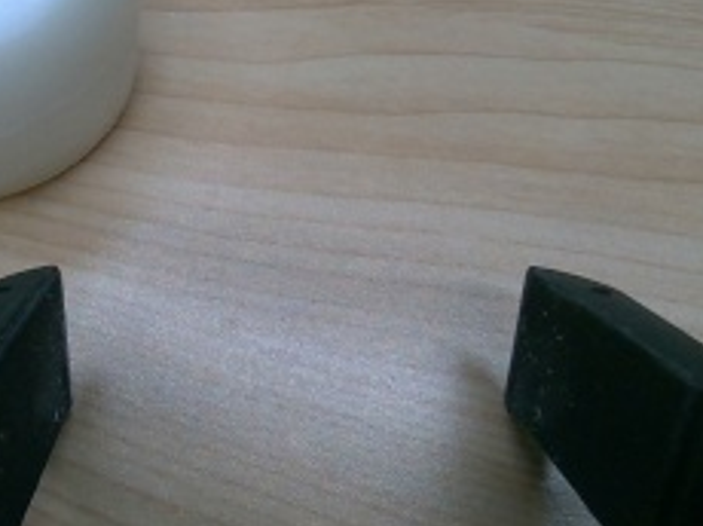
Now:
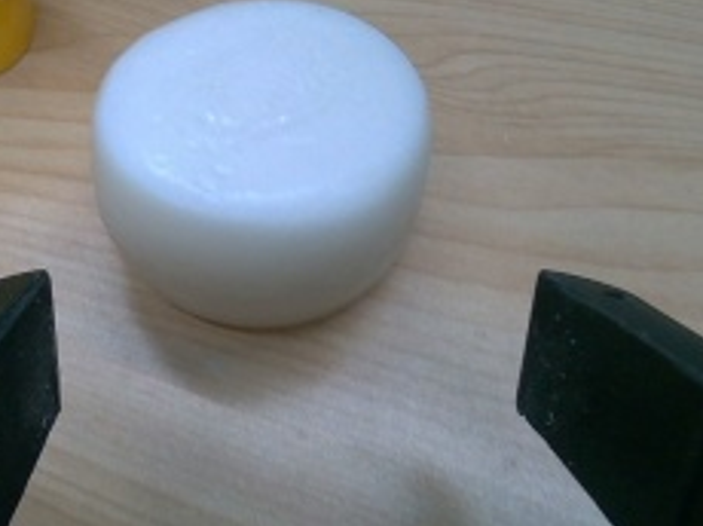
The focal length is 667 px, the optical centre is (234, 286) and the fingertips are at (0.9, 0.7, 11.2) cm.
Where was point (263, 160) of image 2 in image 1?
out of view
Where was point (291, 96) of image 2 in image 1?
out of view
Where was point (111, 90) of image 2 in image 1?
out of view
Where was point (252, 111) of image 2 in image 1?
out of view
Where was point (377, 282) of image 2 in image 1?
[97, 145]
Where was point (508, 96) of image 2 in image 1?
out of view
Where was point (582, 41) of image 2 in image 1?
out of view
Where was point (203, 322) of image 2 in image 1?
out of view
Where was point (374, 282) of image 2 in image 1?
[93, 146]
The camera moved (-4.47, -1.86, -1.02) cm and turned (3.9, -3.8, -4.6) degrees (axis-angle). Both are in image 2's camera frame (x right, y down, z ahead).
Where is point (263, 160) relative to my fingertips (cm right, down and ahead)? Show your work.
In image 1: out of view, so can't triangulate
Estimated depth ≈ 11.2 cm
Right of the camera = (x - centre x) · depth / focal length = (263 - 234) · 11.2 / 667 = 0.5 cm
Down from the camera = (y - centre y) · depth / focal length = (160 - 286) · 11.2 / 667 = -2.1 cm
From the fingertips = (right, down, depth) - fingertips = (0.5, -2.1, 11.2) - (0.9, 0.7, 11.2) = (-0.4, -2.8, 0.0) cm
Is that point where the fingertips would close? no
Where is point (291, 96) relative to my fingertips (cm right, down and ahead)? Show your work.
In image 1: out of view, so can't triangulate
Estimated depth ≈ 11.9 cm
Right of the camera = (x - centre x) · depth / focal length = (291 - 234) · 11.9 / 667 = 1.0 cm
Down from the camera = (y - centre y) · depth / focal length = (96 - 286) · 11.9 / 667 = -3.4 cm
From the fingertips = (right, down, depth) - fingertips = (1.0, -3.4, 11.9) - (0.9, 0.7, 11.2) = (0.1, -4.1, 0.7) cm
Is that point where the fingertips would close? no
